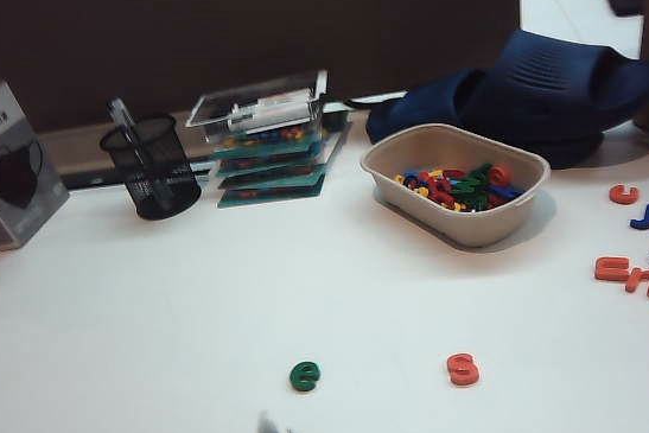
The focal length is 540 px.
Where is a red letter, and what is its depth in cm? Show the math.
Position in the image: (463, 367)
Edges: (457, 353), (467, 385)
Apparent size = sqrt((467 - 457)^2 + (385 - 353)^2) = 34 px
Physical size ≈ 2.4 cm
Depth = focal length * physical size / apparent size = 540 * 2.4 / 34 = 38.1 cm
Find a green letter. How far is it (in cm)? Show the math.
Position in the image: (306, 374)
Edges: (288, 377), (319, 377)
Apparent size = 319 - 288 = 31 px
Physical size ≈ 2.3 cm
Depth = focal length * physical size / apparent size = 540 * 2.3 / 31 = 40.1 cm
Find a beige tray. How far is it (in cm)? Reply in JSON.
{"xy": [514, 208], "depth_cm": 44.8}
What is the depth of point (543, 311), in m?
0.408
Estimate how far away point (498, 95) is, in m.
0.541
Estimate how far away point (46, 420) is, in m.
0.431
